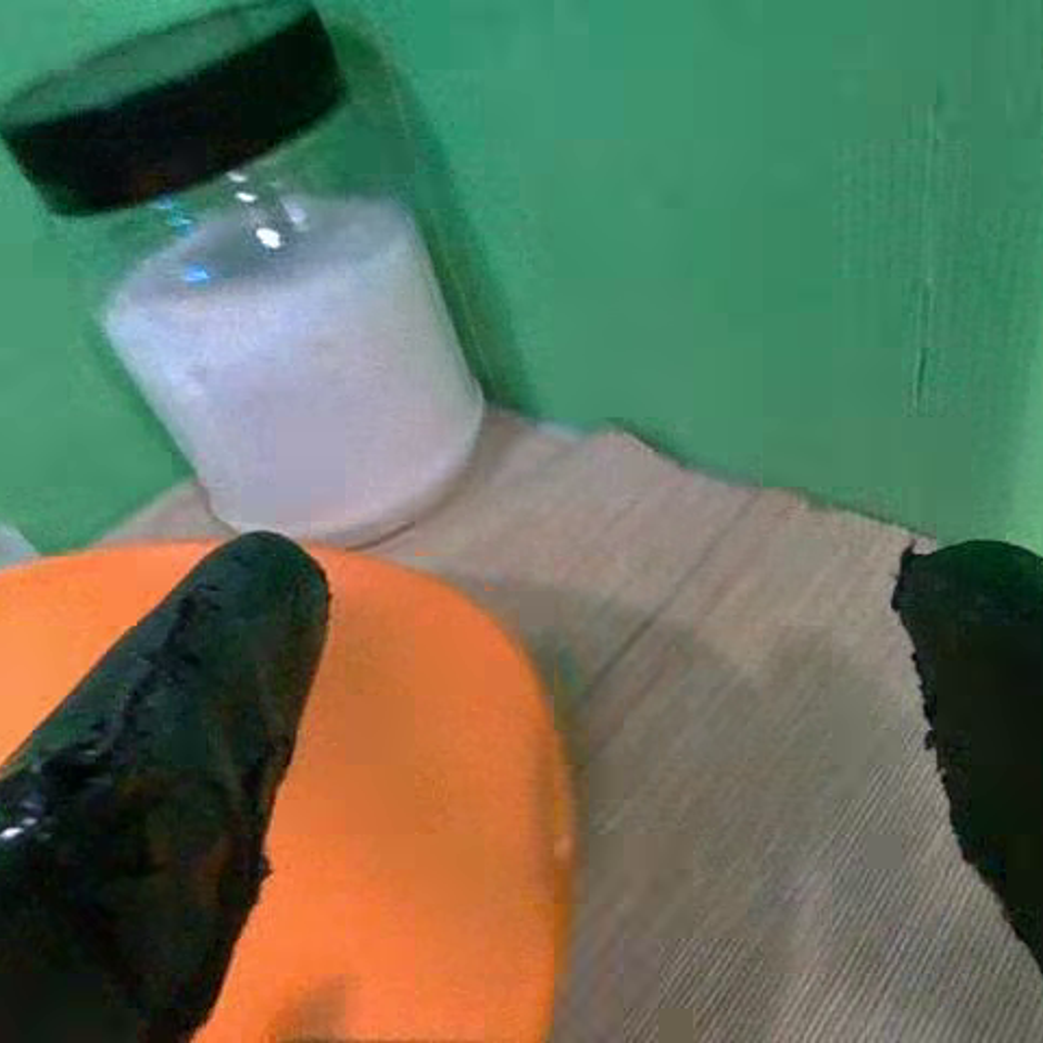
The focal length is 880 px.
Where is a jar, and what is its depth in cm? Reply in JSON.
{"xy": [229, 200], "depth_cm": 24.1}
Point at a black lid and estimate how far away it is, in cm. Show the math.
Pixel: (174, 107)
Edge pixels: (25, 169), (330, 43)
Apparent size = sqrt((330 - 25)^2 + (169 - 43)^2) = 330 px
Real size: about 9.1 cm
Depth = focal length * real size / apparent size = 880 * 9.1 / 330 = 24.3 cm
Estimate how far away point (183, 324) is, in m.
0.254
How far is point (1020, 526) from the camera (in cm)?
20.8
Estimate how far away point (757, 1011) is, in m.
0.175
